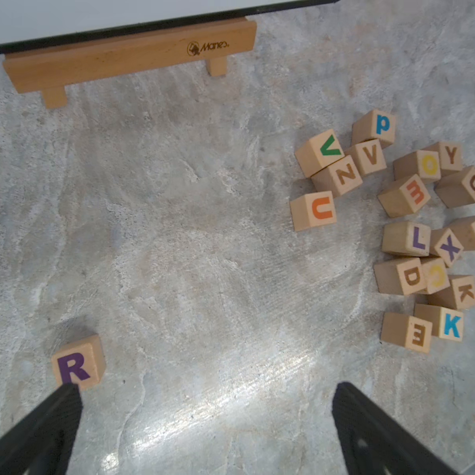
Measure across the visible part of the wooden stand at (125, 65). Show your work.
True span ~ 19.0 cm
Endpoints: (13, 84), (253, 44)
Span in pixels = sqrt((253 - 13)**2 + (84 - 44)**2) = 243 px
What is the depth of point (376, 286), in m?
0.291
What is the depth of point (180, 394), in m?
0.238
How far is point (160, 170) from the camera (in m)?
0.253
